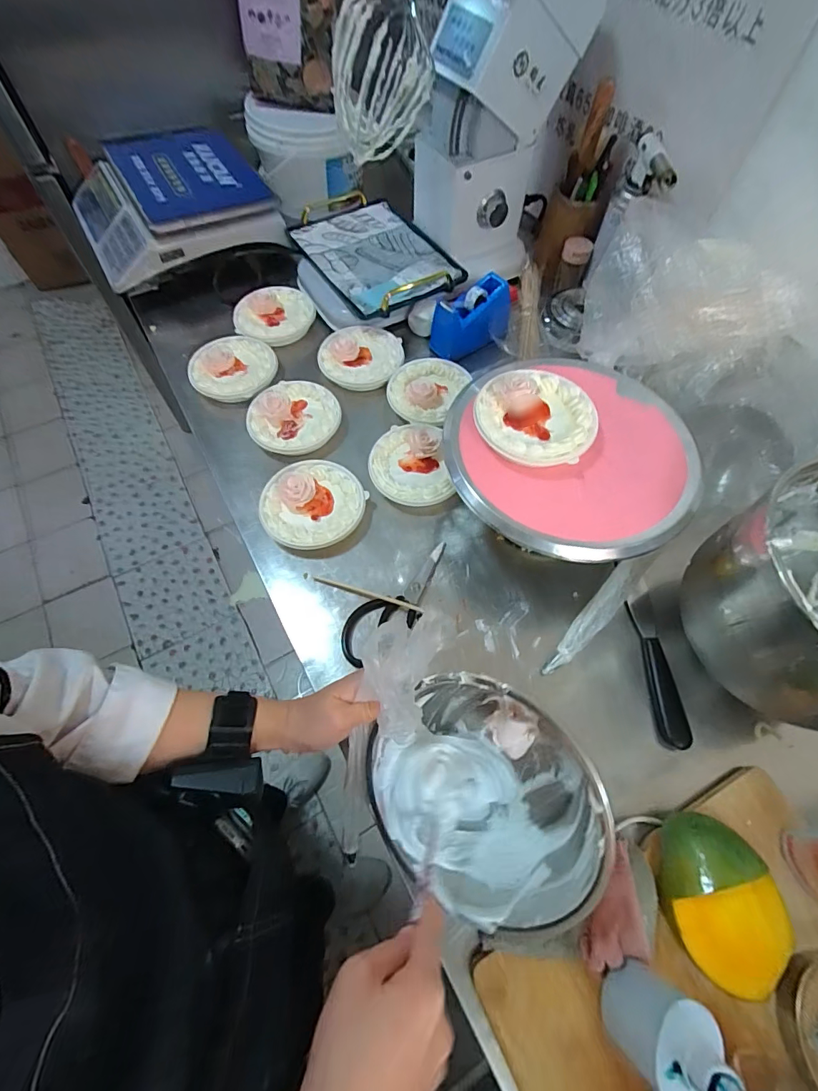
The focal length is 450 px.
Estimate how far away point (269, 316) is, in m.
0.779
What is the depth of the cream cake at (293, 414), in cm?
67.9
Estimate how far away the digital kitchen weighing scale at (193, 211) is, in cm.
84.2
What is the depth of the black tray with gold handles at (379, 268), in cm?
82.6
